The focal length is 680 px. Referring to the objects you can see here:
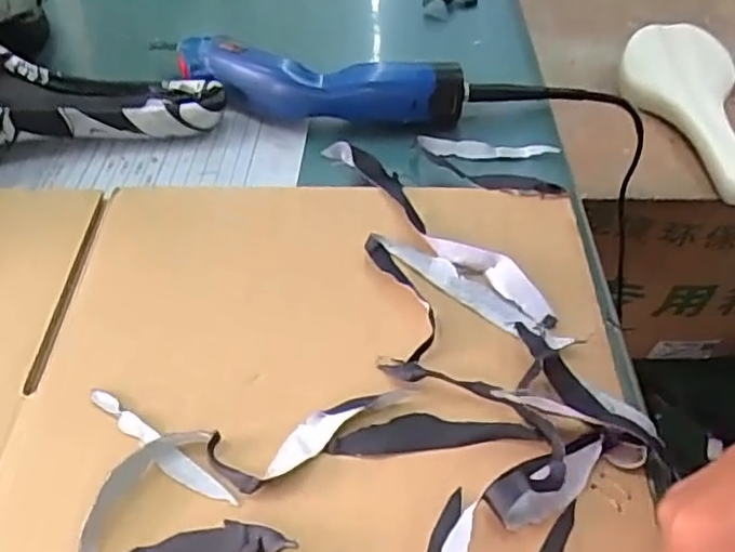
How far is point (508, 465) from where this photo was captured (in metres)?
0.30

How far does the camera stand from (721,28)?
1050 millimetres

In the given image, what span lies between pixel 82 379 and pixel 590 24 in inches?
37.59

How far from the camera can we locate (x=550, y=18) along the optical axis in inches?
38.74

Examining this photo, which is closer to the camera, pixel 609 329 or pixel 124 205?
pixel 609 329

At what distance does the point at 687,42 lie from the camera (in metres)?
0.90

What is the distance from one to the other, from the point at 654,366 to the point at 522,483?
40.40 inches

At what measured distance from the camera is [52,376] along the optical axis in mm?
339

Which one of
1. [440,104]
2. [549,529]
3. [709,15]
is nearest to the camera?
[549,529]

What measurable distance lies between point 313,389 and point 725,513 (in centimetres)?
18.5

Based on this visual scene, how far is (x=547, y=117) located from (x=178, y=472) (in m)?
0.37

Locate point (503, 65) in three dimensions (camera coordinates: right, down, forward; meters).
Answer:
(0.154, -0.238, 0.767)

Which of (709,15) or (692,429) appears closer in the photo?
(709,15)

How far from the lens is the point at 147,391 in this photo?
0.33 meters

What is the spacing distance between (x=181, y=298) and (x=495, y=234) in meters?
0.19

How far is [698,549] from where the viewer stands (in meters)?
0.23

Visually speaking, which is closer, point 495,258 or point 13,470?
point 13,470

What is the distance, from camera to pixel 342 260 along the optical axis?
39.5cm

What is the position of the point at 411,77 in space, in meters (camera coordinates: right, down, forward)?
(0.031, -0.142, 0.486)

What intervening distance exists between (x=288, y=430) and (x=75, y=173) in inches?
10.49

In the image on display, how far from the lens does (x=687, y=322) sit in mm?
1064

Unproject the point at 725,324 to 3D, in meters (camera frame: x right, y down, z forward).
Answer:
(0.574, 0.077, 1.086)

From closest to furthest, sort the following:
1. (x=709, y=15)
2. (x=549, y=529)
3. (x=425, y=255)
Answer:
(x=549, y=529), (x=425, y=255), (x=709, y=15)
